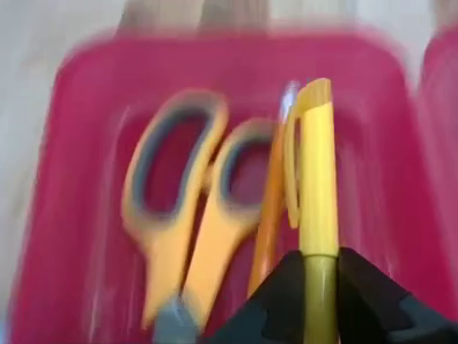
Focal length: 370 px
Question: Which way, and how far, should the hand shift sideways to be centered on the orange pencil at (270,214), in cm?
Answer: Left 1.0 centimetres.

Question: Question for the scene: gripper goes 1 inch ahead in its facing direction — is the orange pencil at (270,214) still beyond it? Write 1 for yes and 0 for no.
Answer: 1

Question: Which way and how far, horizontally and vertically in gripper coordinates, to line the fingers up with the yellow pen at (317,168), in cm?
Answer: Right 0.3 centimetres, then up 2.8 centimetres.

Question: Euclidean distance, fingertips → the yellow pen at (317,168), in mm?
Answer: 29 millimetres.

